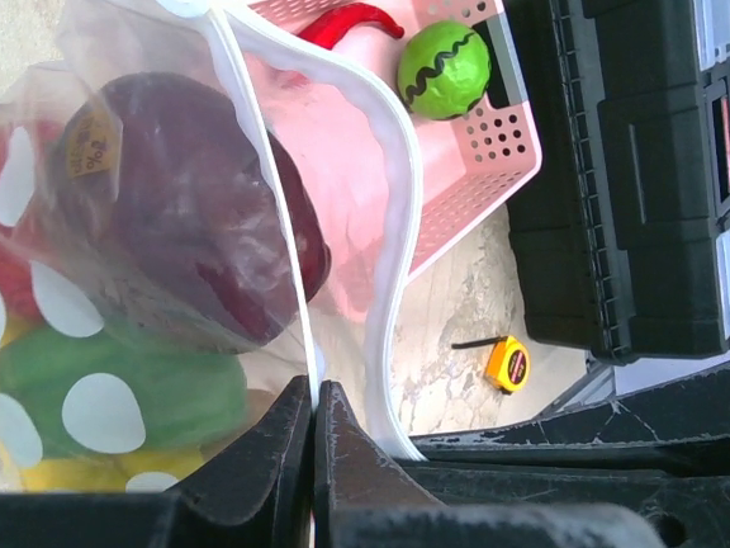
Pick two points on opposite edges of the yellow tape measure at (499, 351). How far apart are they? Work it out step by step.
Physical size ≈ 4.7 cm
Edges: (486, 367), (513, 337)
Size in pixels = √((513 − 486)² + (367 − 337)²) = 40 px
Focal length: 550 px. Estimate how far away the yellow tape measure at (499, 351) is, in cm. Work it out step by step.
Depth = focal length × physical size ÷ size in pixels = 550 × 4.7 ÷ 40 = 64.6 cm
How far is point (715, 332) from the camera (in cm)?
52.6
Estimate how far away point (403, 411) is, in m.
0.529
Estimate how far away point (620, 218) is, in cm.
54.0
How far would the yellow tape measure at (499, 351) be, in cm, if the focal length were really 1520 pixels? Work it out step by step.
Depth = focal length × physical size ÷ size in pixels = 1520 × 4.7 ÷ 40 = 178.6 cm
